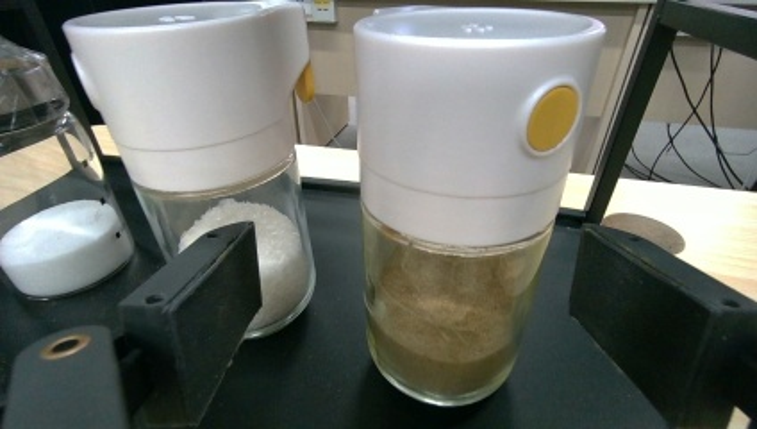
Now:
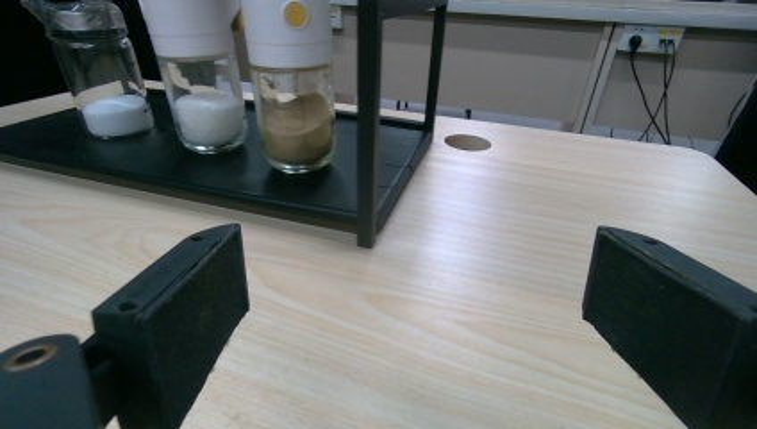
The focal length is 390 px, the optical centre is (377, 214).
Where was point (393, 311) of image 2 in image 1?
out of view
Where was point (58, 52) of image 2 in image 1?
out of view
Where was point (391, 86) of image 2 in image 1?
hidden
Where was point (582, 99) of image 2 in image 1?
[613, 90]
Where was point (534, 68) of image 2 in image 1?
hidden
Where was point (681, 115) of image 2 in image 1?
[725, 104]
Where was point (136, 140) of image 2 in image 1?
[105, 291]
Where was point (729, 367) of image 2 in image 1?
on the gripper
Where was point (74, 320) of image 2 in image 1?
out of view
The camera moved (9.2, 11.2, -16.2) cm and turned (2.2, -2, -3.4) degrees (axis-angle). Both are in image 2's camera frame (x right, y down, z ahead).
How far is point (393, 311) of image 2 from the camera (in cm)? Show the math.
Match in image 1: out of view, so can't triangulate
Estimated depth: about 20.1 cm
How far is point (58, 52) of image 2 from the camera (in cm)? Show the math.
Match in image 1: out of view, so can't triangulate
Estimated depth: about 32.7 cm
